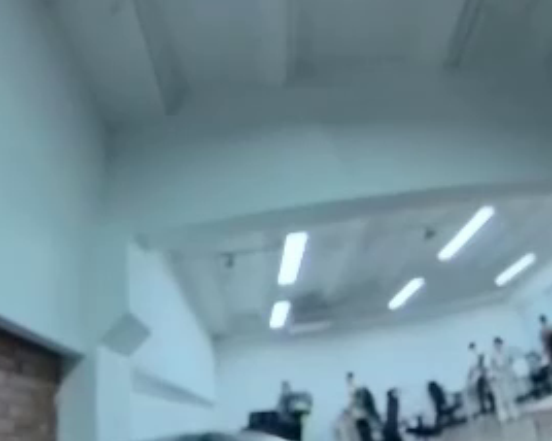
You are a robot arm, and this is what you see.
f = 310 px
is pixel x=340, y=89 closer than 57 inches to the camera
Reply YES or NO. NO
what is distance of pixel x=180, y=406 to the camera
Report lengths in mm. 2955 millimeters
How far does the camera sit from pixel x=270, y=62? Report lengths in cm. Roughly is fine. 230 centimeters
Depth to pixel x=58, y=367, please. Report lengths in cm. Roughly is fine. 106 centimeters
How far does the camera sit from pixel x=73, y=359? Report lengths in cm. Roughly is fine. 110 centimeters
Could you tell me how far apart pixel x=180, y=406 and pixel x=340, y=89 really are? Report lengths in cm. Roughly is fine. 352 centimeters
